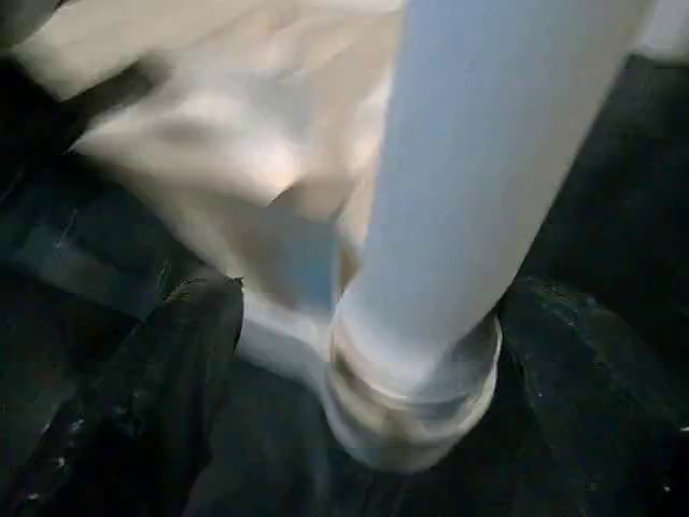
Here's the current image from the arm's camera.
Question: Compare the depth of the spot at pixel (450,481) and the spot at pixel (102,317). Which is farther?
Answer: The spot at pixel (102,317)

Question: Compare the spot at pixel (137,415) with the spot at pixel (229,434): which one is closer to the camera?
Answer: The spot at pixel (137,415)

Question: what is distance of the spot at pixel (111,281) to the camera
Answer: 10.1 inches

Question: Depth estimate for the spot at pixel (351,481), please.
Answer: 7.5 inches

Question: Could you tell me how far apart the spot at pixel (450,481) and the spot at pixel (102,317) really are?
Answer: 7.9 inches

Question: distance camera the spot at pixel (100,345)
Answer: 8.8 inches

